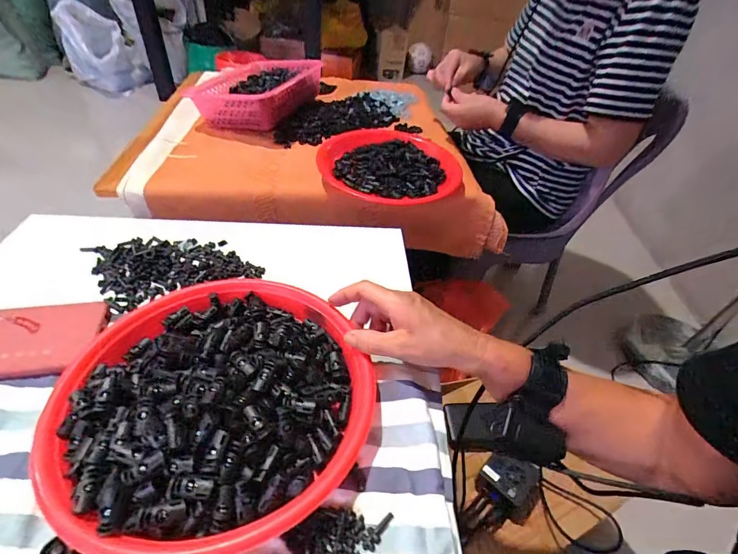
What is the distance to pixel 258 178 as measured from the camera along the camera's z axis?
2.224ft

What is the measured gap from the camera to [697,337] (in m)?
1.125

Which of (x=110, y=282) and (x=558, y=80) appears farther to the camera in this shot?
(x=558, y=80)

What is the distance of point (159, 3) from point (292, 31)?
0.762 metres

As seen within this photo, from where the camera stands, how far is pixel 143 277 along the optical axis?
0.441 meters

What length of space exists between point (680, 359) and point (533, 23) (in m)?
1.008

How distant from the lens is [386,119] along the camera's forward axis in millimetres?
969

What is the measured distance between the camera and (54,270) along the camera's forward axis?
1.514 ft

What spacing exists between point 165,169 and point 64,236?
0.234 meters

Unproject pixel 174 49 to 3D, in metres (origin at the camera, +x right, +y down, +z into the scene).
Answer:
(-1.195, -1.397, 2.313)

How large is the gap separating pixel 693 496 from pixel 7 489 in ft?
1.778

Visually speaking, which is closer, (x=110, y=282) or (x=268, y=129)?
(x=110, y=282)

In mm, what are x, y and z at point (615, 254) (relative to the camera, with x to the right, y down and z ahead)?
(966, -87, 1479)

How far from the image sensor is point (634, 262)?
1.512 m

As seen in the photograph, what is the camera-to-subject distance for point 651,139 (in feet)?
2.633

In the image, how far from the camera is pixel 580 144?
2.530 feet

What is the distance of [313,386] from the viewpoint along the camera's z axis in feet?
1.077

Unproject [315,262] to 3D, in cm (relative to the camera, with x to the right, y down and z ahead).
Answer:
(-8.5, -2.3, 60.2)

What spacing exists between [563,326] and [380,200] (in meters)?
1.197

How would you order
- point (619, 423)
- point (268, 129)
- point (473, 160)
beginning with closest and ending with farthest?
point (619, 423), point (268, 129), point (473, 160)

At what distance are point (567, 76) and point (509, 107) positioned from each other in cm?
11.5

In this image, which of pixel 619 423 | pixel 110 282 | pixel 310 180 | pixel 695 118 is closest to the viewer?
pixel 619 423

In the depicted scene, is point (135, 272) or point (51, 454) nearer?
point (51, 454)
